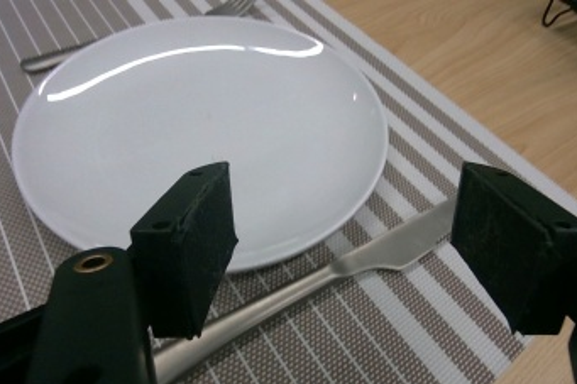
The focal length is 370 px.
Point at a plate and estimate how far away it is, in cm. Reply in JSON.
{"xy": [195, 92], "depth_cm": 23.5}
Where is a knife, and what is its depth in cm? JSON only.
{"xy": [406, 242], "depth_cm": 18.8}
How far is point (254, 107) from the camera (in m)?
0.234
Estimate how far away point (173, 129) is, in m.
0.216
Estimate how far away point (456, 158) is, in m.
0.233
